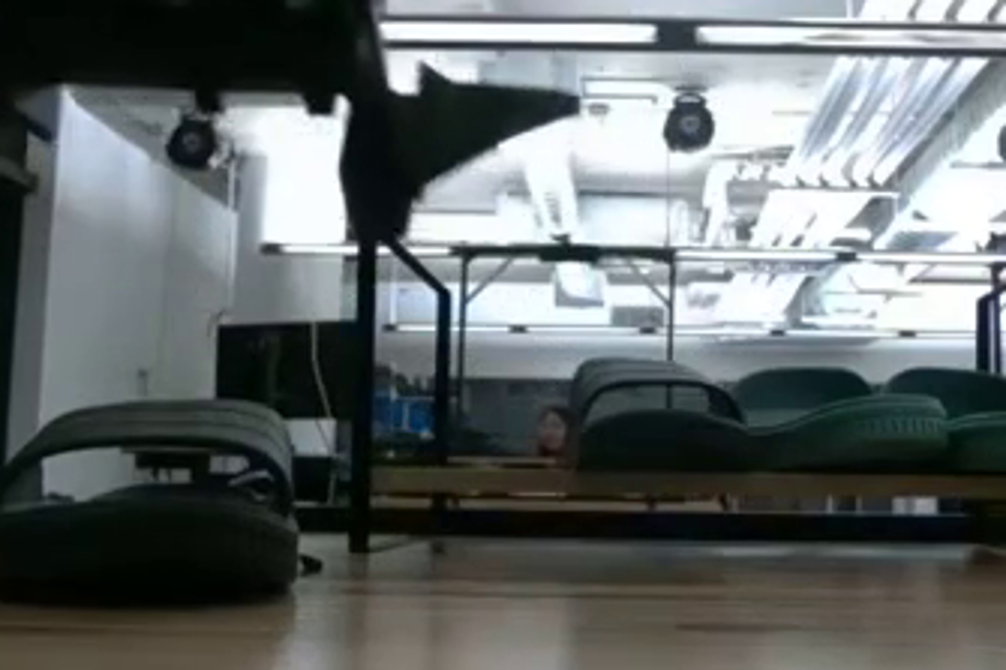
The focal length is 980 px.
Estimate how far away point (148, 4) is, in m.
0.34
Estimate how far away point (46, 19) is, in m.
0.34
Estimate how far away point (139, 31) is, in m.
0.35
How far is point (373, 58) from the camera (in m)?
0.39
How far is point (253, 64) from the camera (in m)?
0.36
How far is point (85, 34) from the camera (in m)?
0.35
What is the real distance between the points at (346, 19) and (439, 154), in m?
0.06
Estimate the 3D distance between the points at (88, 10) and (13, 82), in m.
0.04
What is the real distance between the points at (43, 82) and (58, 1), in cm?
3.8
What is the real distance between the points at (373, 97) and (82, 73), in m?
0.10
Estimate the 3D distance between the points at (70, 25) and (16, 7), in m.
0.02
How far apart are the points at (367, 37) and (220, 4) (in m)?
0.06
